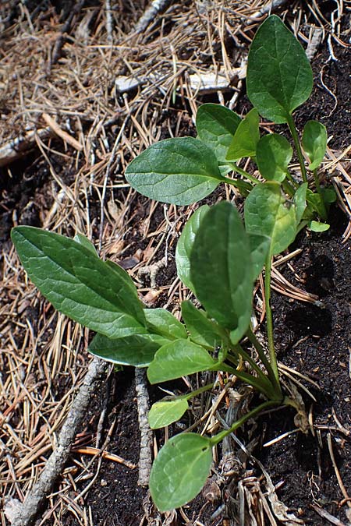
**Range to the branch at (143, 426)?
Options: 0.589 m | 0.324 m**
0.324 m

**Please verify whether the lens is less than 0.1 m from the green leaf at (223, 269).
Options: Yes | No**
No

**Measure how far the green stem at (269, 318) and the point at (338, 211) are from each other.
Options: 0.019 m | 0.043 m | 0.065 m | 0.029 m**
0.065 m

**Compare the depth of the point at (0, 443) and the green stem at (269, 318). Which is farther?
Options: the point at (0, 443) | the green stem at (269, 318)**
the point at (0, 443)

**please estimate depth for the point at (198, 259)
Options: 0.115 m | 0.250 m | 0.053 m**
0.250 m

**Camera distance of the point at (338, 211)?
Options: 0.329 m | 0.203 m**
0.329 m

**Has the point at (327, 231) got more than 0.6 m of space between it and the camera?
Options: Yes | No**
No

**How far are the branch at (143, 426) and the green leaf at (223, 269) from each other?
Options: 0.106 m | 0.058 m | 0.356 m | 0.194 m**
0.106 m

